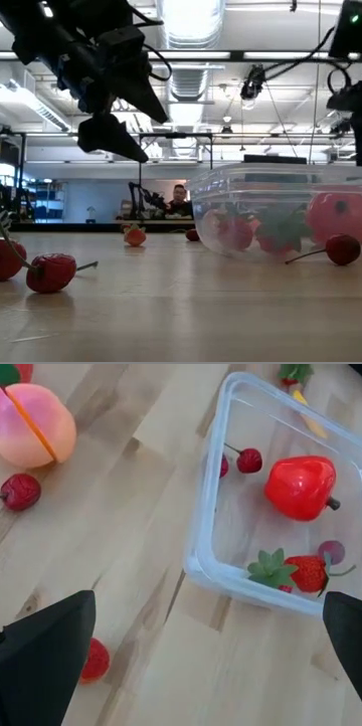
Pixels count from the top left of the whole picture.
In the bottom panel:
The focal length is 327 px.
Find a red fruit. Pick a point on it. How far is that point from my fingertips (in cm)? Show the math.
Where the fingertips would meet: pixel (212, 605), depth ≈ 11.0 cm
Red fruit: pixel (299, 487), depth ≈ 27.1 cm
Forward = object depth - fingertip depth = 27.1 - 11.0 = 16.1 cm
Right of the fingertips ≈ 8.9 cm
Down from the fingertips ≈ -6.9 cm
Straight-line distance = sqrt(forward^2 + right^2 + down^2) = sqrt(16.1^2 + 8.9^2 + (-6.9)^2) = 19.6 cm
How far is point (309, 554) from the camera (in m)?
0.31
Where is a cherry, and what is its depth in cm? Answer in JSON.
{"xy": [248, 460], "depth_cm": 28.7}
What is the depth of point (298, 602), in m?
0.20
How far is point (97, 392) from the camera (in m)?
0.27
